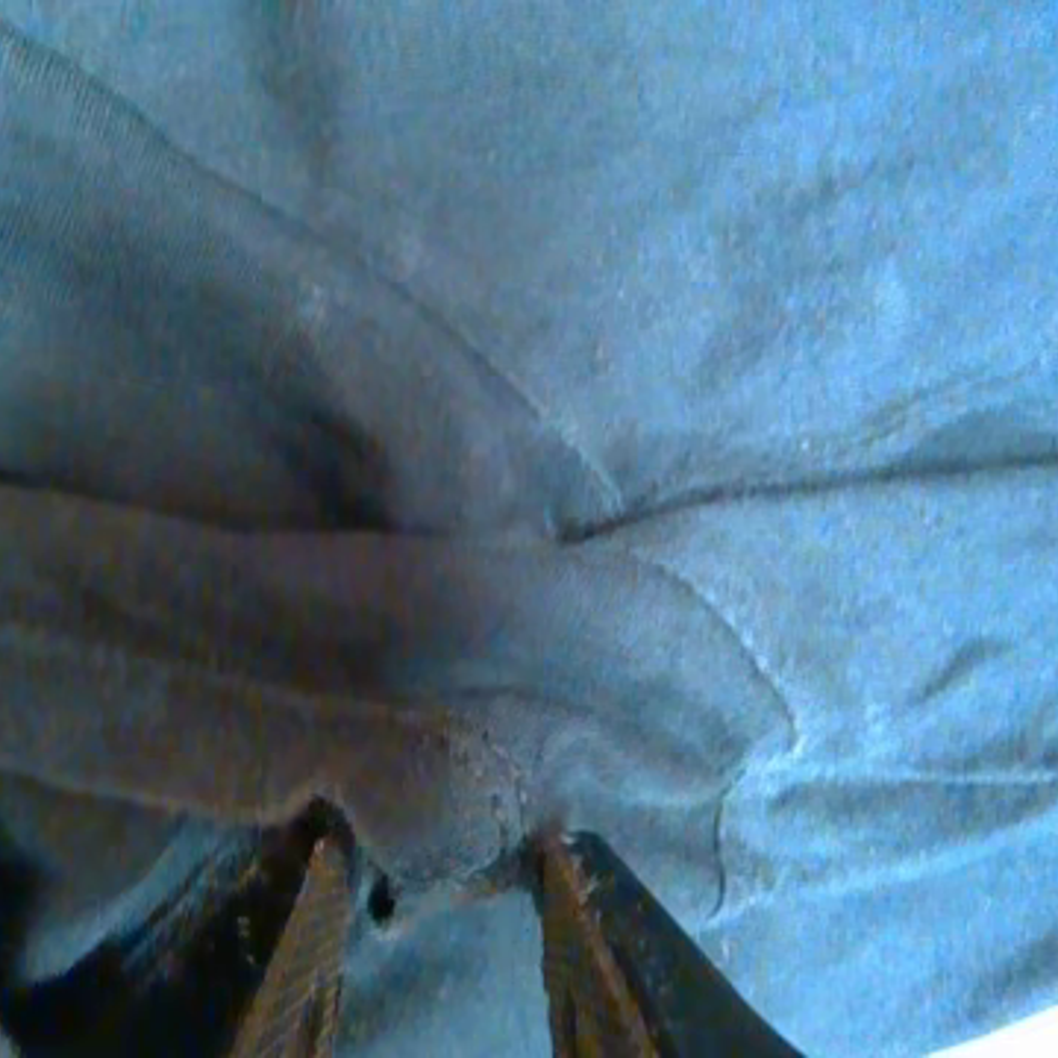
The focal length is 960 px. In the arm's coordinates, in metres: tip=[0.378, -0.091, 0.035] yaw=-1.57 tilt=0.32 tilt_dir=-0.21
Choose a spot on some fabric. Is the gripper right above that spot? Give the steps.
Fabric: pixel (636, 421)
Going straight down, the gripper lands at: (430, 758)
Gap right in the picture ≈ 0.025 m
Gap up in the picture ≈ 0.044 m
Picture right, in the arm's axes = (cos(yaw), sin(yaw)) = (cos(-1.57), sin(-1.57)) = (0.001, -1.000)
Picture up, in the arm's axes = (-sin(yaw), cos(yaw)) = (1.000, 0.001)
Move = gap right × picture right + gap up × picture up = 0.025 × (0.001, -1.000) + 0.044 × (1.000, 0.001) = (0.044, -0.025) m
New position = tip + move = (0.378, -0.091) + (0.044, -0.025) = (0.422, -0.116) m
Distance to move = √(0.044² + (-0.025)²) = 0.051 m
Lined up (within 0.02 m)? 0.051 ≥ 0.02, so no
